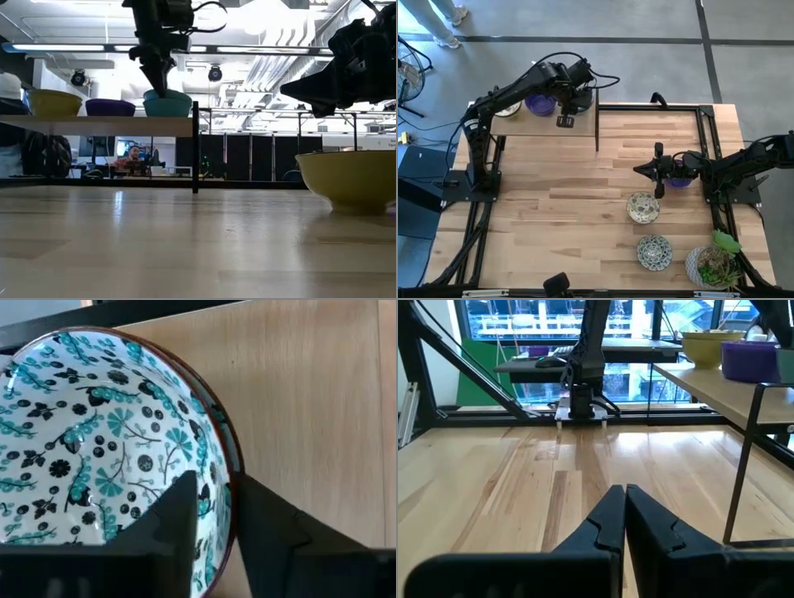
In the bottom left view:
gripper axis vs the white teal-floral mini bowl near (95, 455): inside 0.046 m? Write 1 for yes and 0 for no.
=> 0
Can you tell how far the white teal-floral mini bowl near (95, 455) is from the camera in m? Just the number.
=> 0.150
